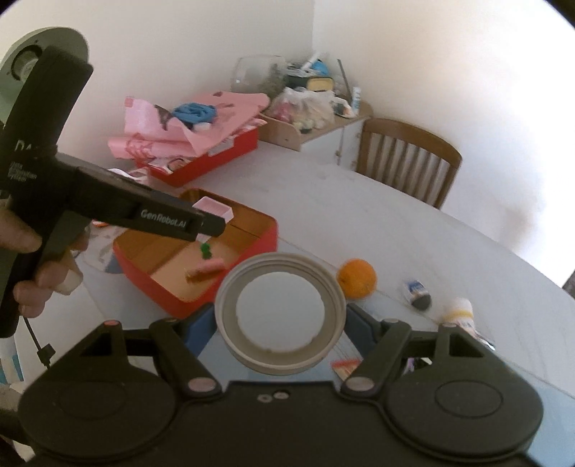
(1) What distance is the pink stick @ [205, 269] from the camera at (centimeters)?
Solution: Approximately 37.2 cm
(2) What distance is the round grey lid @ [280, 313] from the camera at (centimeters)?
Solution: Approximately 13.1 cm
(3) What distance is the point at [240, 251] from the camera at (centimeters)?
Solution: Approximately 41.5 cm
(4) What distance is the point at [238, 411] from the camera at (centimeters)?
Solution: Approximately 4.8 cm
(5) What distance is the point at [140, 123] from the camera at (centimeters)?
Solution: Approximately 45.6 cm
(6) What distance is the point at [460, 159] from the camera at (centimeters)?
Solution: Approximately 83.3 cm
